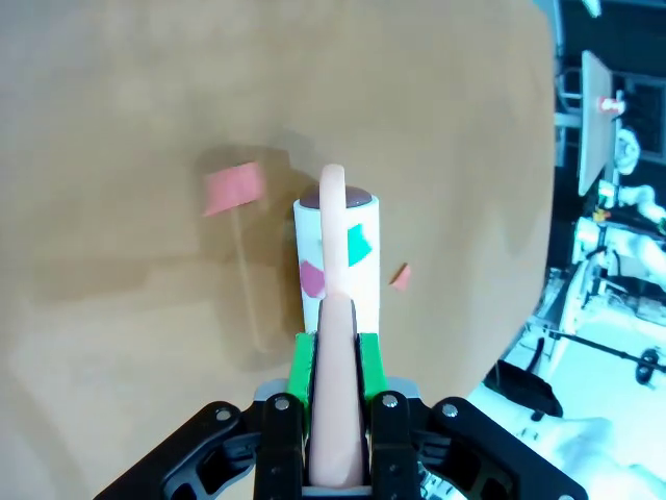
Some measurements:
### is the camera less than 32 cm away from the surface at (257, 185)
Yes

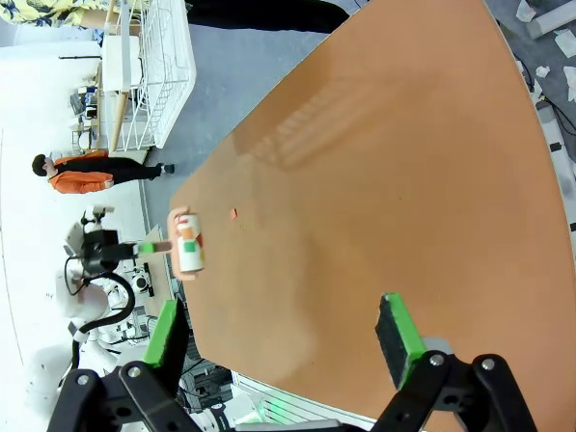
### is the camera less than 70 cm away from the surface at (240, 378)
No

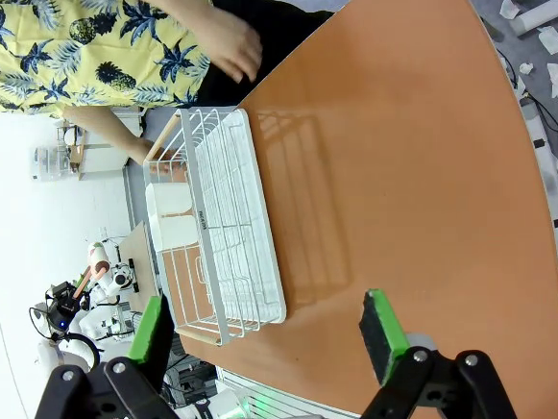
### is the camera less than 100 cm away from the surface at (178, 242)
Yes

